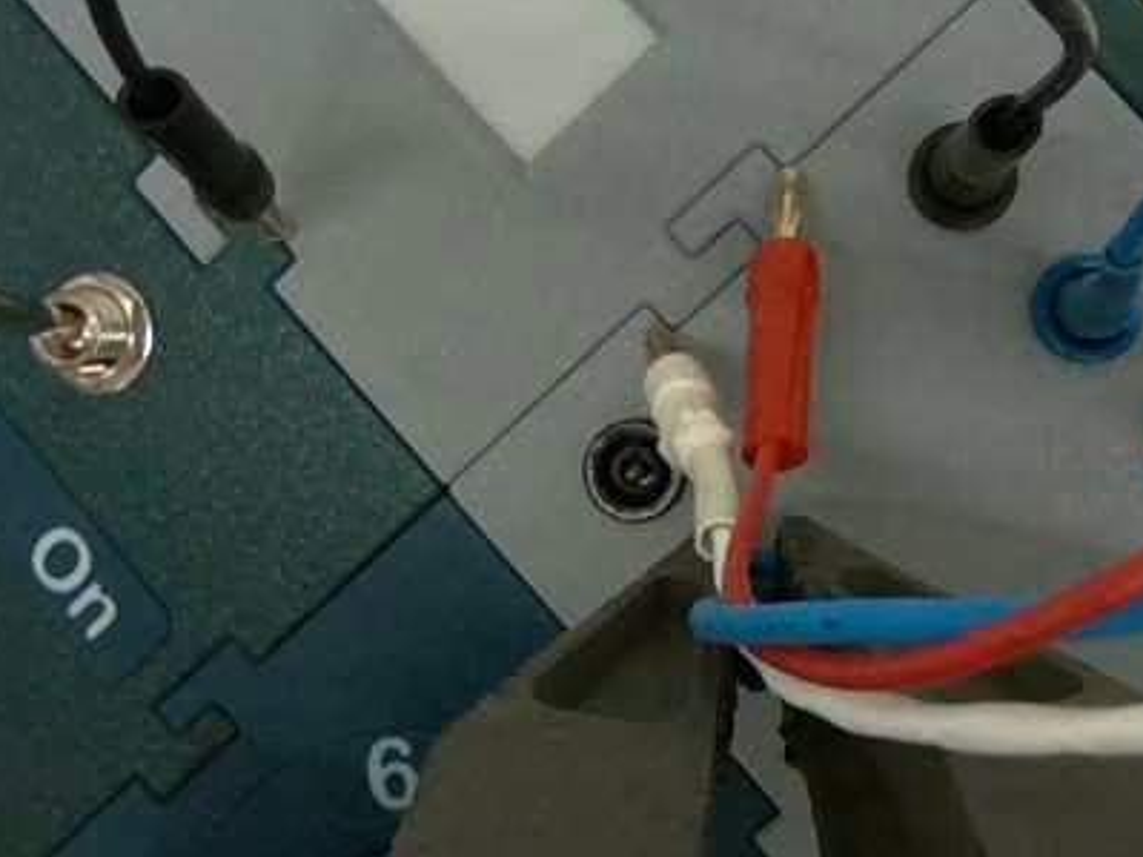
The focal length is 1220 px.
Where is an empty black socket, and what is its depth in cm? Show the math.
Position in the image: (634, 474)
Endpoints: (603, 428), (650, 517)
Size in the image = √((650 - 603)² + (517 - 428)²) = 101 px
Real size ≈ 1.3 cm
Distance = focal length · real size / size in the image = 1220 · 1.3 / 101 = 15.7 cm
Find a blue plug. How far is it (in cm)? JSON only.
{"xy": [1092, 308], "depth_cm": 14.3}
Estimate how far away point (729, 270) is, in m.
0.152
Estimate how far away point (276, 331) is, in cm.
15.9
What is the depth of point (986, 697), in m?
0.091
